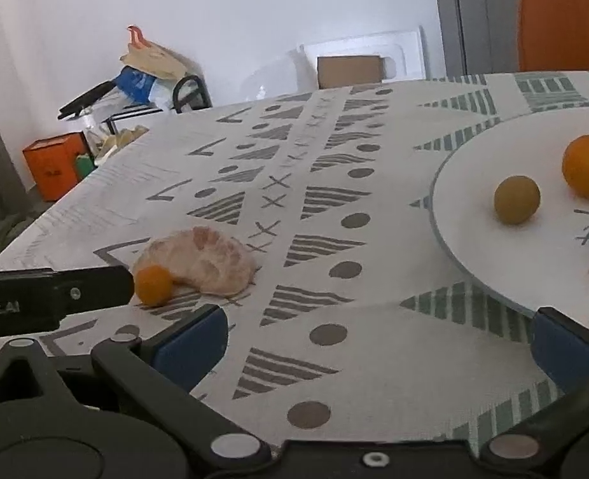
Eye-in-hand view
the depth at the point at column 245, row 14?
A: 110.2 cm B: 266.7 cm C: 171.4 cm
C
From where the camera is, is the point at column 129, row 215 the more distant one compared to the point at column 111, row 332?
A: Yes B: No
A
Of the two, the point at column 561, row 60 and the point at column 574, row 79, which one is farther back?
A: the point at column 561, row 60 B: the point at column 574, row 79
A
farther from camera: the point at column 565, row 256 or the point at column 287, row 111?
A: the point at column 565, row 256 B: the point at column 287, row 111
B
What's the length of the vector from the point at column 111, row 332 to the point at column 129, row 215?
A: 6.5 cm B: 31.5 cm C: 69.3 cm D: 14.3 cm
D
